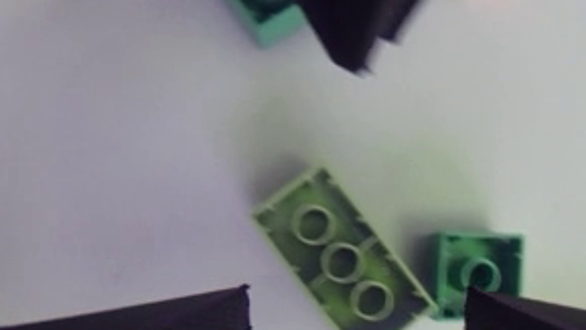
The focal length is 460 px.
What's the camera depth reading for the spot at column 351, row 183, in meters? Round it. -> Approximately 0.17m.
Estimate the distance from the camera to the spot at column 489, row 134. I need it in meters. Round it. -> Approximately 0.18m.
Give me the depth of the spot at column 276, row 98. I need it in meters. Round it. -> Approximately 0.18m.
Quick check: how far is the spot at column 31, row 112 from the spot at column 351, row 183, in meters? Round it. -> Approximately 0.15m.
In the actual world, the spot at column 489, row 134 is how far from the spot at column 426, row 75, in meters? Round it. -> Approximately 0.04m.
Camera-to-spot at column 31, row 112 range, in meters? Round it. -> Approximately 0.19m.
Compute the depth of the spot at column 426, row 75 in camera coordinates. I need it in meters. Round it. -> Approximately 0.18m.
Could you tell me how far apart the spot at column 209, row 37 and the spot at column 142, row 71 really are, in meters? Round it. -> Approximately 0.03m.
